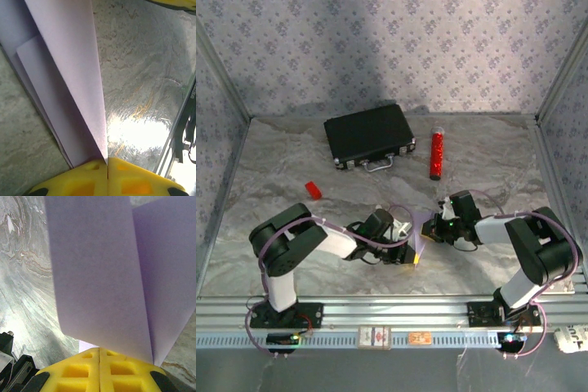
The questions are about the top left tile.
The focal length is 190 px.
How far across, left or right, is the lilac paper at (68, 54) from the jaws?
Measured left/right from the fingertips, the lilac paper at (68, 54) sits 1.4 cm left.
